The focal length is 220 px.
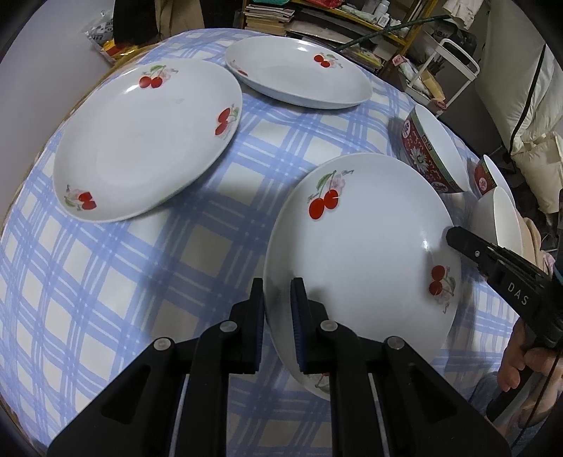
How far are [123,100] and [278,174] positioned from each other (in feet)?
0.635

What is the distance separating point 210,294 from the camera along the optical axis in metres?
0.135

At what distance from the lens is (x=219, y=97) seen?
166mm

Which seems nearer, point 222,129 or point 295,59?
point 222,129

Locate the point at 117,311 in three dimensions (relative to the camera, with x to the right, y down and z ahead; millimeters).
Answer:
(-113, 58, 114)

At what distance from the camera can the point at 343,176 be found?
5.77 inches

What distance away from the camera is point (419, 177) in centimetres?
15.4

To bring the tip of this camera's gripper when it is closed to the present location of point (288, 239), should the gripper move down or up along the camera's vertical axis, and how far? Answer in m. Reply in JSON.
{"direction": "up", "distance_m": 0.029}

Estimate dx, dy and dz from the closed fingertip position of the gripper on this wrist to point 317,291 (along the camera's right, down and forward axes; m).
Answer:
(0.026, 0.007, 0.009)

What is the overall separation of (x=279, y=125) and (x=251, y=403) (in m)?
0.226

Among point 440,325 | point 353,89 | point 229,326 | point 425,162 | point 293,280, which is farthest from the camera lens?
point 353,89

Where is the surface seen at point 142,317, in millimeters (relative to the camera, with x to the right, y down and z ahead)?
(-93, 61, 118)

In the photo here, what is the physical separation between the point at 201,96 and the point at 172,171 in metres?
0.090

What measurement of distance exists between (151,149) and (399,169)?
0.684 feet

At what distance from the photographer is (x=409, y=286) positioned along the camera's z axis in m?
0.157

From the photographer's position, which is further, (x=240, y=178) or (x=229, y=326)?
(x=240, y=178)

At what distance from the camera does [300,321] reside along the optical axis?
8.2cm

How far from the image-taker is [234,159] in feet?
0.539

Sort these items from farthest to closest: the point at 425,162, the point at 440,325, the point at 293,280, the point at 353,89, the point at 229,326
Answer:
the point at 353,89 → the point at 425,162 → the point at 440,325 → the point at 293,280 → the point at 229,326

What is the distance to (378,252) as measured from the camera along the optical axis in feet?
0.524

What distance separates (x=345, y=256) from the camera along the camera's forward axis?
0.153 meters

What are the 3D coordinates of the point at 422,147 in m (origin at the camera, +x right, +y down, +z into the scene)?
(0.137, -0.078, 0.164)

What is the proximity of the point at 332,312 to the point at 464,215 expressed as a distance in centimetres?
22.8

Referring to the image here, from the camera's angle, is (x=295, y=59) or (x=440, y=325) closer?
(x=440, y=325)

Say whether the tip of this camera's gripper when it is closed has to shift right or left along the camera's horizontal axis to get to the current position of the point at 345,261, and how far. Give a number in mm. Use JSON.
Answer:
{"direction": "right", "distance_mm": 48}

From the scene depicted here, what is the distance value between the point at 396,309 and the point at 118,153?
27.5cm

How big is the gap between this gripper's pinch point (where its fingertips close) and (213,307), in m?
0.046
